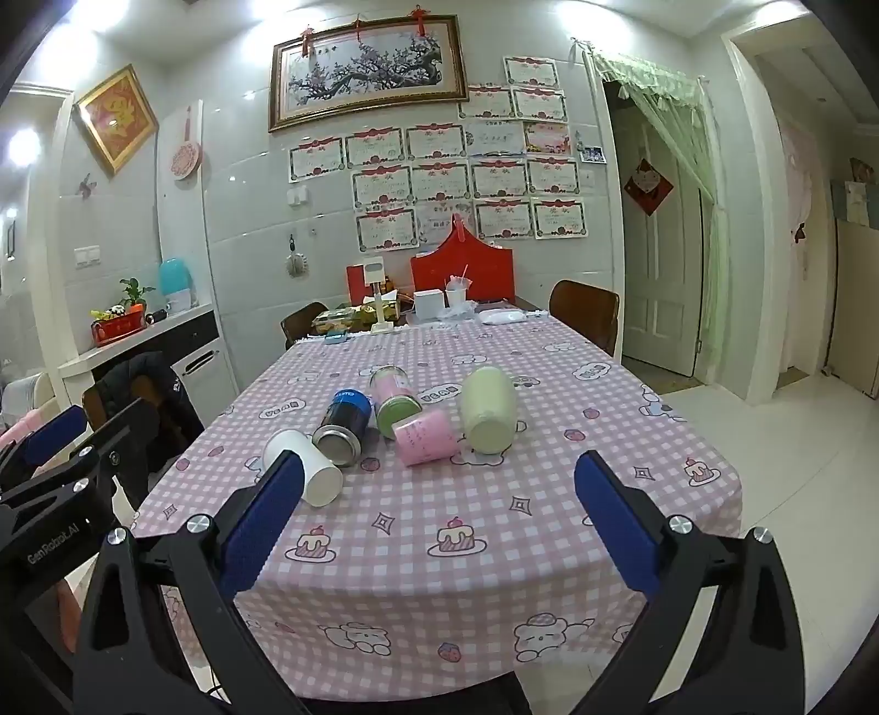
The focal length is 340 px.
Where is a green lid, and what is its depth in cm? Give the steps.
Location: (398, 408)
Endpoints: (378, 428), (410, 396)
Span in pixels = √((410 − 378)² + (428 − 396)²) = 45 px
Physical span ≈ 6.3 cm
Depth = focal length × physical span / span in pixels = 340 × 6.3 / 45 = 47.6 cm
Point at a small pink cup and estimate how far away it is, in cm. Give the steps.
Location: (426, 438)
Endpoints: (396, 443), (452, 430)
Span in pixels = √((452 − 396)² + (443 − 430)²) = 57 px
Physical span ≈ 6.8 cm
Depth = focal length × physical span / span in pixels = 340 × 6.8 / 57 = 40.6 cm
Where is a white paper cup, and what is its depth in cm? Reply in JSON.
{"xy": [322, 475], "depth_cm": 33.7}
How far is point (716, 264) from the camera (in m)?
1.553
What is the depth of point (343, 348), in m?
0.932
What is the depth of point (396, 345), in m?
0.906
